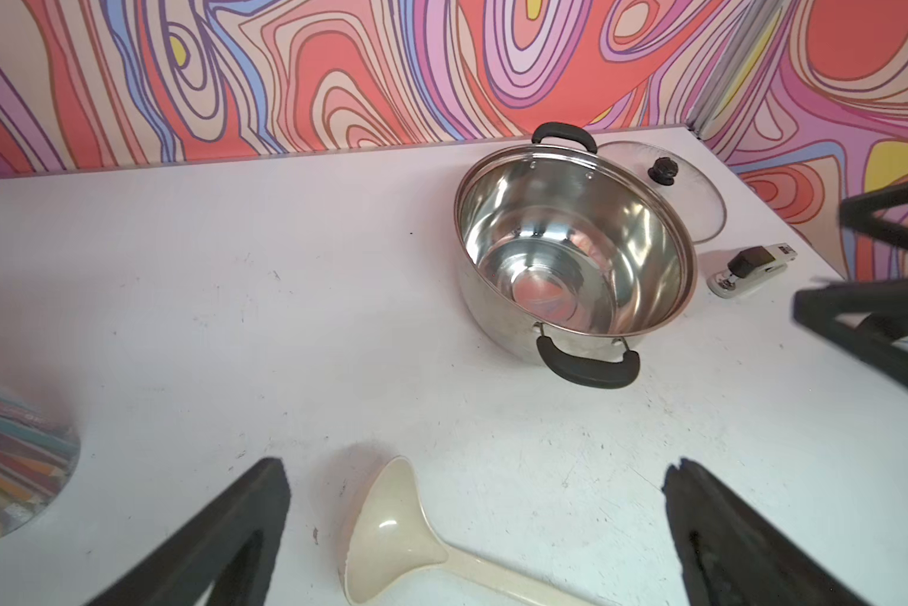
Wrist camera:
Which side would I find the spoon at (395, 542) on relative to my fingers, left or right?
left
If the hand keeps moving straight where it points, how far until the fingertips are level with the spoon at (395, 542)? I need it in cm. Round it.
13 centimeters
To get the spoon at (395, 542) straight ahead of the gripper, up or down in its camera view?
down
